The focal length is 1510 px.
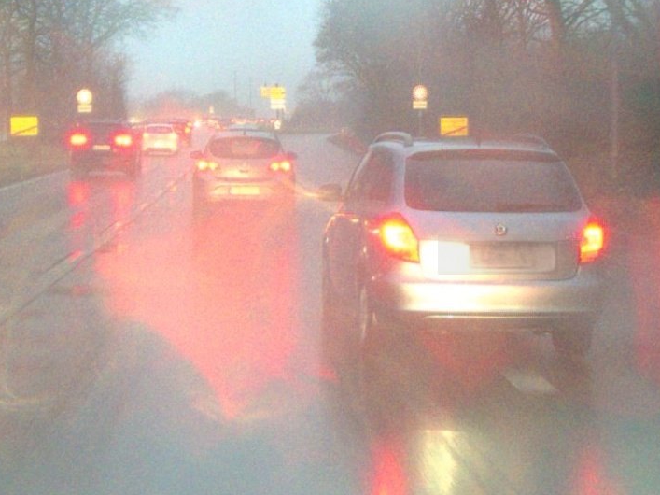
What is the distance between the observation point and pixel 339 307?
369 inches

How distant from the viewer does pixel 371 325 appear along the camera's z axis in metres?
9.43

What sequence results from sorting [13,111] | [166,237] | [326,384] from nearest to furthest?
1. [326,384]
2. [166,237]
3. [13,111]

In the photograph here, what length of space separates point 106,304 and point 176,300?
26.3 meters

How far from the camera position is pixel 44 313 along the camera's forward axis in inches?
1987

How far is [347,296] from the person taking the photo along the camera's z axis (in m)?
9.40

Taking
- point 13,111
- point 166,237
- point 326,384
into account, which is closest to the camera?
point 326,384

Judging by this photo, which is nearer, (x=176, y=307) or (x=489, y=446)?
(x=489, y=446)

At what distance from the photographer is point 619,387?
31.2 ft

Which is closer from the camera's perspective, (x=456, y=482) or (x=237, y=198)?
(x=456, y=482)

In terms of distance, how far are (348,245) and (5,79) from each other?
41.9 metres

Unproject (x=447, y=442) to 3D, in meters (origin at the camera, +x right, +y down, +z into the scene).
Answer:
(0.71, 1.13, 9.35)

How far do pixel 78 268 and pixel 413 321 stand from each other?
4172cm

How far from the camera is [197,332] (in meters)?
24.7

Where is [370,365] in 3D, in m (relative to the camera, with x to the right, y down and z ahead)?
(0.25, 0.70, 9.52)

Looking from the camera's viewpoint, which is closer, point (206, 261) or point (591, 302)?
point (591, 302)

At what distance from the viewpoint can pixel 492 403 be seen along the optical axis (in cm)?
942

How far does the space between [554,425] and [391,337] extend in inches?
44.4

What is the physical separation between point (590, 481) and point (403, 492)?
116cm

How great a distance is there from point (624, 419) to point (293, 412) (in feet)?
6.74

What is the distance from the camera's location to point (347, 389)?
9336mm

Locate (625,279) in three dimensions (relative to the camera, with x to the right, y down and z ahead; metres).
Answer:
(1.85, 0.19, 9.55)

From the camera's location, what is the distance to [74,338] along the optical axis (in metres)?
50.3
